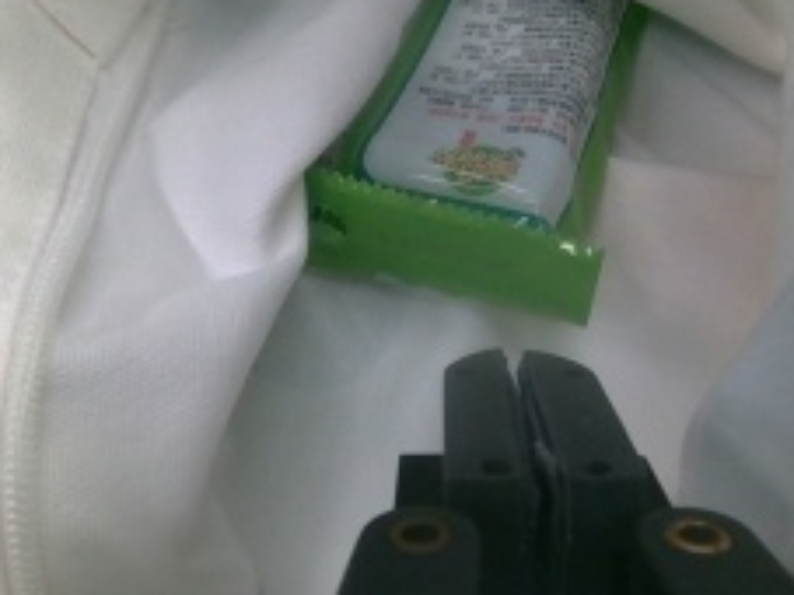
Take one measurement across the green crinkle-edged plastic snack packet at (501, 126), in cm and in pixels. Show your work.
Physical size ≈ 5.8 cm
Edge pixels: (371, 99), (607, 149)
Size in the image = sqrt((607 - 371)^2 + (149 - 99)^2) = 241 px
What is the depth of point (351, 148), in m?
0.170
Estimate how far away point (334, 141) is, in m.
0.170
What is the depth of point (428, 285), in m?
0.163
